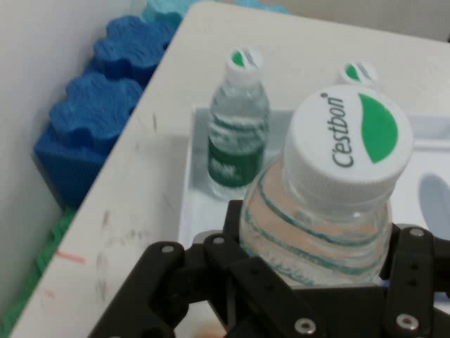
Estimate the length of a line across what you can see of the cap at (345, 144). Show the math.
Physical size ≈ 3.3 cm
Opposite edges: (290, 127), (407, 163)
Size in the image = √((407 - 290)² + (163 - 127)²) = 122 px
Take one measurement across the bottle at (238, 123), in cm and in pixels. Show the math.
Physical size ≈ 5.5 cm
Opposite edges: (209, 121), (267, 125)
Size in the image = √((267 - 209)² + (125 - 121)²) = 58 px
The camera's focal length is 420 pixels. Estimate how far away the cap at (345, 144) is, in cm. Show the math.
Distance from the camera = focal length · physical size / size in the image = 420 · 3.3 / 122 = 11.4 cm
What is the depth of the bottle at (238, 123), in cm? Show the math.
Distance from the camera = focal length · physical size / size in the image = 420 · 5.5 / 58 = 39.8 cm
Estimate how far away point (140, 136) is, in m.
0.541
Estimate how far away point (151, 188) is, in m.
0.494
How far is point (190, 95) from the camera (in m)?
0.589
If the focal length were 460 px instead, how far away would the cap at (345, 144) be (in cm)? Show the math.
Distance from the camera = focal length · physical size / size in the image = 460 · 3.3 / 122 = 12.4 cm
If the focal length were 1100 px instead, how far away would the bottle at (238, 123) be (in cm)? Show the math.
Distance from the camera = focal length · physical size / size in the image = 1100 · 5.5 / 58 = 104.3 cm
